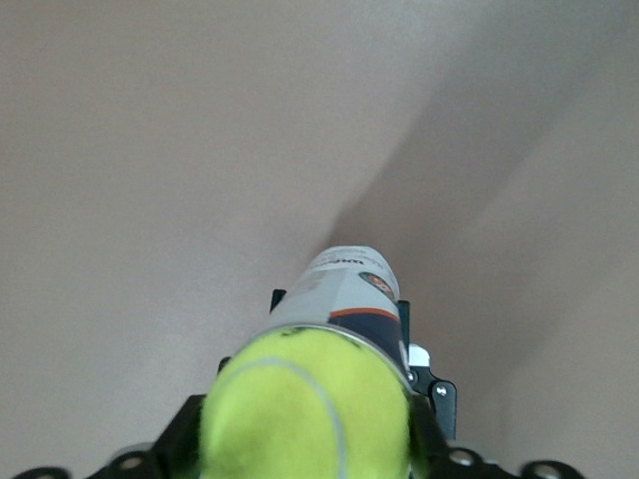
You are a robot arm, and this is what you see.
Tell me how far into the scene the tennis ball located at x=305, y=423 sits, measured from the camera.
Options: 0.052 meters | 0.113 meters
0.113 meters
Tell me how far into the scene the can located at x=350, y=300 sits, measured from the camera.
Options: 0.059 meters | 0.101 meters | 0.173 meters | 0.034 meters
0.173 meters
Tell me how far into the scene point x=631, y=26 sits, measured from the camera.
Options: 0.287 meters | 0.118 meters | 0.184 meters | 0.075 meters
0.287 meters
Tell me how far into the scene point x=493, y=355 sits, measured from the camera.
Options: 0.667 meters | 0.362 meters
0.362 meters
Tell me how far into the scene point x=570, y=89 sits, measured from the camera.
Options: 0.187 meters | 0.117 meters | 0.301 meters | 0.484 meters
0.301 meters
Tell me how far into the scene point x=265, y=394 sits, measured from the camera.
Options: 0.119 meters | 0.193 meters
0.119 meters
